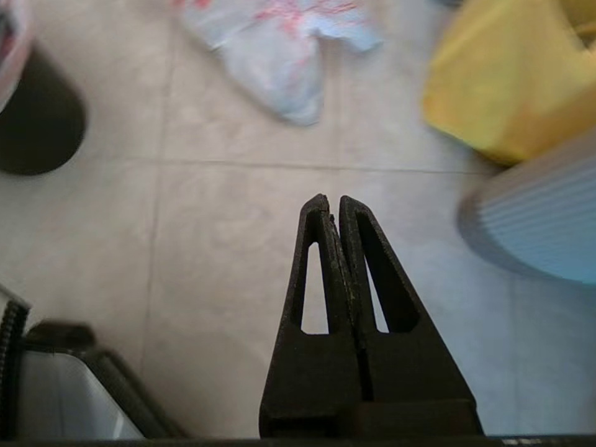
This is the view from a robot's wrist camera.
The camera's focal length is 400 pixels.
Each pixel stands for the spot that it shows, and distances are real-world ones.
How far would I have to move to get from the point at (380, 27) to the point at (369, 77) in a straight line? 10.3 cm
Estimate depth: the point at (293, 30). 63.6 cm
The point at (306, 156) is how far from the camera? 69.7 cm
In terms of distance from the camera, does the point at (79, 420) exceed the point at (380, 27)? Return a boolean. False
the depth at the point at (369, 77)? 72.1 cm
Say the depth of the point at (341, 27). 63.3 cm
